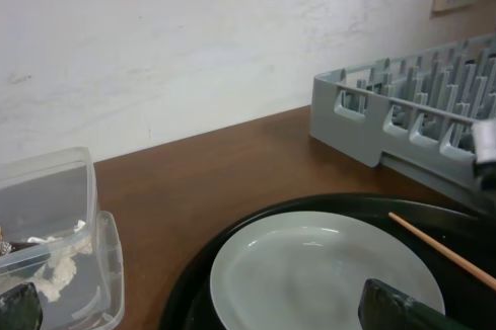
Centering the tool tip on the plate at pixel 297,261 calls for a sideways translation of 0.097 m to the right.
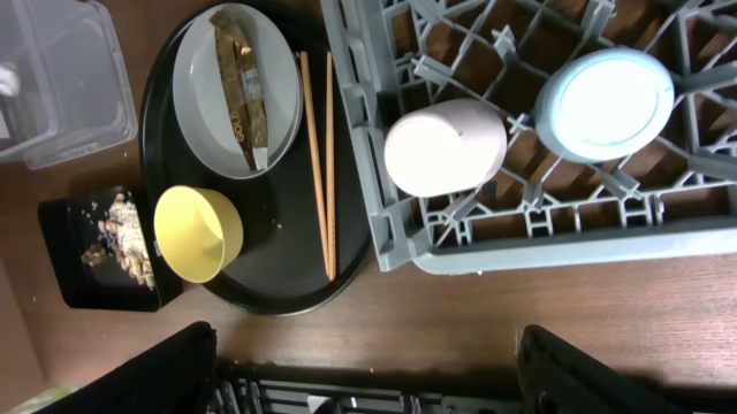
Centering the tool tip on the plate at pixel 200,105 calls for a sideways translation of 0.207 m to the left.
